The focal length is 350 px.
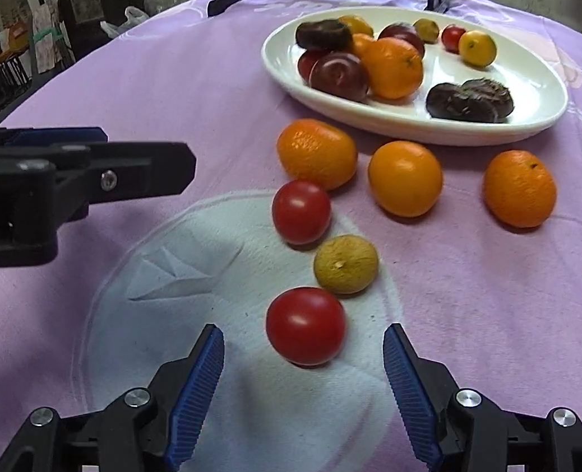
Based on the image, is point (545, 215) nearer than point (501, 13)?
Yes

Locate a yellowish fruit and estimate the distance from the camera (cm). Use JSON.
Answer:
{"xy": [346, 264], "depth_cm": 13.6}

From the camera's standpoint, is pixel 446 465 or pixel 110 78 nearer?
pixel 446 465

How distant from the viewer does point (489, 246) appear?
155mm

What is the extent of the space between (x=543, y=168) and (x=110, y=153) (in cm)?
19.5

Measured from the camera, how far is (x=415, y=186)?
0.154 metres

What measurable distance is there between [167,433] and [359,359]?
0.085 metres

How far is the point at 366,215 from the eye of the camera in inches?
6.92

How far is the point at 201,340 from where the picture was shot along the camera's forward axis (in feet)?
0.352

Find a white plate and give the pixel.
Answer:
[539, 115]

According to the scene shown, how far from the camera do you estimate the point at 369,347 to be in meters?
0.134

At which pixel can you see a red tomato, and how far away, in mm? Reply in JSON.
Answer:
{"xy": [301, 211], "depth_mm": 155}

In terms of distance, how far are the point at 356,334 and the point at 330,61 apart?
0.541ft

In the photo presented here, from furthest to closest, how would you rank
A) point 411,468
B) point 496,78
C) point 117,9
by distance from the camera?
1. point 117,9
2. point 496,78
3. point 411,468

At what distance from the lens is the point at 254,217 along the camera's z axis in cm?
18.4

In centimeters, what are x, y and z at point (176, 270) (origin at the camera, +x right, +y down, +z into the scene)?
(-5.8, 1.7, 16.9)

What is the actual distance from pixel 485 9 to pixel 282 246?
0.510m

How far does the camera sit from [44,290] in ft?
0.561

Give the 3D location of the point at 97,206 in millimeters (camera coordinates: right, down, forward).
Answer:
(-132, -20, 209)

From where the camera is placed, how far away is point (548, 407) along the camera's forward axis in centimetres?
10.1
